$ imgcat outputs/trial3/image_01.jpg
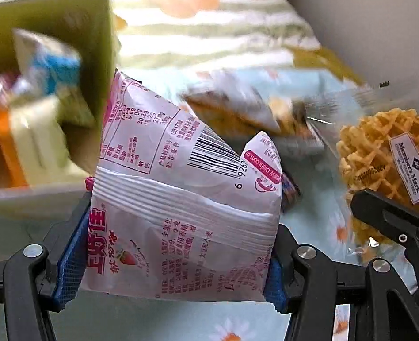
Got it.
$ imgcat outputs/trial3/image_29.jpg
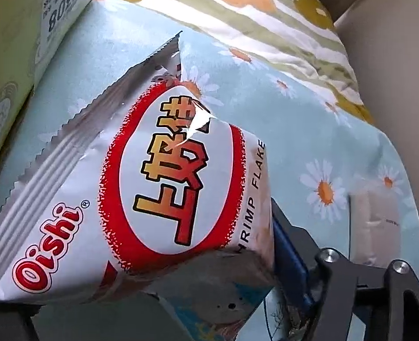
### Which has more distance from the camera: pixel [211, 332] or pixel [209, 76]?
Of pixel [209, 76] and pixel [211, 332], the one with the larger depth is pixel [209, 76].

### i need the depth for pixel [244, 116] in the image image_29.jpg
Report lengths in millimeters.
Pixel [244, 116] in the image image_29.jpg sits 202 mm from the camera.

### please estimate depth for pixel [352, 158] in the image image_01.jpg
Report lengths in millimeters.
The range from the camera to pixel [352, 158] in the image image_01.jpg is 158 mm.

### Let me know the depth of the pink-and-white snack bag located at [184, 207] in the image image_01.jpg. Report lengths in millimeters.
The camera is separated from the pink-and-white snack bag located at [184, 207] in the image image_01.jpg by 85 mm.

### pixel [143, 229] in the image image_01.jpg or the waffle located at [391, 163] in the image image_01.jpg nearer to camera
Comparing how far pixel [143, 229] in the image image_01.jpg and the waffle located at [391, 163] in the image image_01.jpg are from the camera, the nearer is pixel [143, 229] in the image image_01.jpg.

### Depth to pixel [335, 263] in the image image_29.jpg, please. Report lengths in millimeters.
Along the camera's viewing axis, pixel [335, 263] in the image image_29.jpg is 78 mm out.

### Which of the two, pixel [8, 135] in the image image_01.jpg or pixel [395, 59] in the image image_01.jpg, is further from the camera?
Measured from the camera, the farther of pixel [8, 135] in the image image_01.jpg and pixel [395, 59] in the image image_01.jpg is pixel [395, 59] in the image image_01.jpg.

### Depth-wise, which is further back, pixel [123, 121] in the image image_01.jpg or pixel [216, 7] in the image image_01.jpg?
Of pixel [123, 121] in the image image_01.jpg and pixel [216, 7] in the image image_01.jpg, the camera is farther from pixel [216, 7] in the image image_01.jpg.

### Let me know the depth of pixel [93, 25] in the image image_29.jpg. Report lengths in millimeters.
The camera's distance to pixel [93, 25] in the image image_29.jpg comes out to 161 mm.

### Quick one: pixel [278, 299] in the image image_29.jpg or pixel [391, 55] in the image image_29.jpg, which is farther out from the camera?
Between pixel [278, 299] in the image image_29.jpg and pixel [391, 55] in the image image_29.jpg, the one that lies farther from the camera is pixel [391, 55] in the image image_29.jpg.

